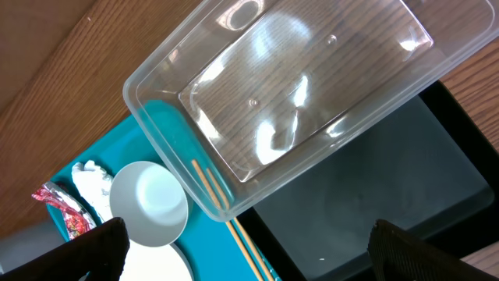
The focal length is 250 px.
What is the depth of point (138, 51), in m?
0.373
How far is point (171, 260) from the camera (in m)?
0.387
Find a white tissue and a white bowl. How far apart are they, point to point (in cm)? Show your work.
White tissue: pixel (92, 180), depth ~ 38.5 cm
White bowl: pixel (148, 198), depth ~ 38.7 cm
Offset across the image ~ 9.0 cm
Depth offset = 38.7 - 38.5 = 0.2 cm
Straight-line distance = sqrt(offset across the image**2 + depth offset**2) = sqrt(9.0**2 + 0.2**2) = 9.0 cm
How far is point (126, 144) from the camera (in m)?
0.391
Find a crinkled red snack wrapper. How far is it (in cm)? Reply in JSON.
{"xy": [49, 194], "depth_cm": 39.2}
